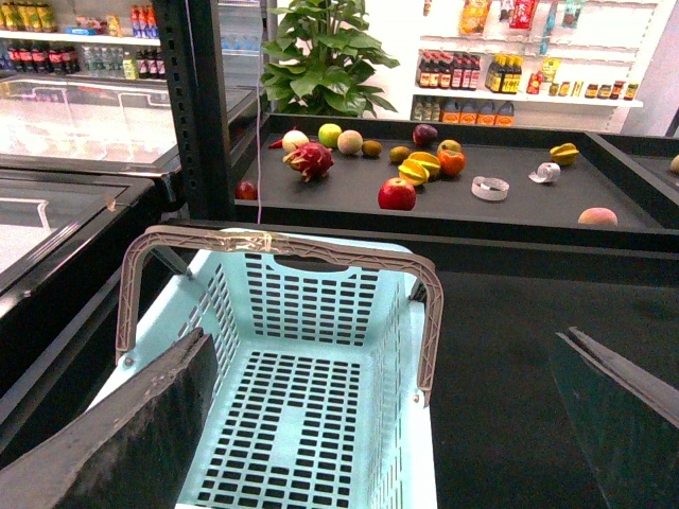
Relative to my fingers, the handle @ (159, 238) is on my left.
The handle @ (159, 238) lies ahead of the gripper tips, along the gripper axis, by 26.6 cm.
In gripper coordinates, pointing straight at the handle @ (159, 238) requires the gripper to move down.
